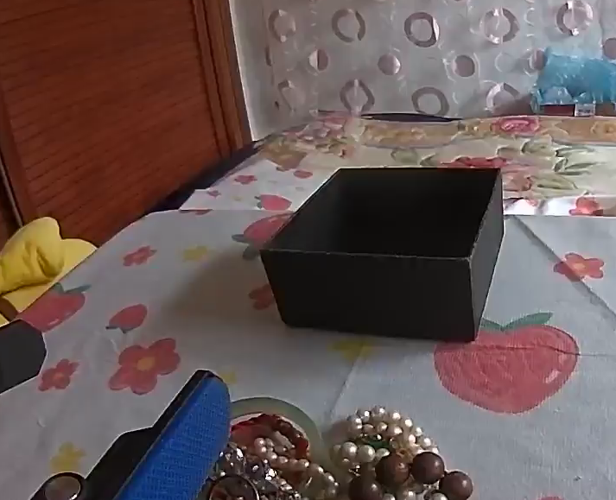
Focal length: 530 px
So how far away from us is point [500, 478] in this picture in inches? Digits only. 8.1
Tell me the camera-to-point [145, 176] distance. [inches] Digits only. 48.6
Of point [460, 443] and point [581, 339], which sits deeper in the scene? point [581, 339]
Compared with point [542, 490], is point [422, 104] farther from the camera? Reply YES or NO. YES
